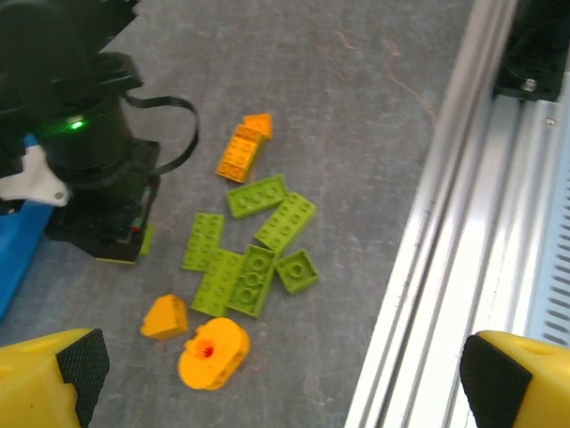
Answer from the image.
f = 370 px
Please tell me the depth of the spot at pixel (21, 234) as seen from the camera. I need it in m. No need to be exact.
0.38 metres
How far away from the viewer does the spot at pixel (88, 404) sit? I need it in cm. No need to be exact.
9 centimetres
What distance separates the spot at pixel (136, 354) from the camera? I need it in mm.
355 millimetres
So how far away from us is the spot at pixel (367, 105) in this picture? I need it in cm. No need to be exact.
45 centimetres
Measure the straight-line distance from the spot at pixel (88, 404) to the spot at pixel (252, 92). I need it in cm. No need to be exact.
45 centimetres
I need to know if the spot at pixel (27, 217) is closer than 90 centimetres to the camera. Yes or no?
yes
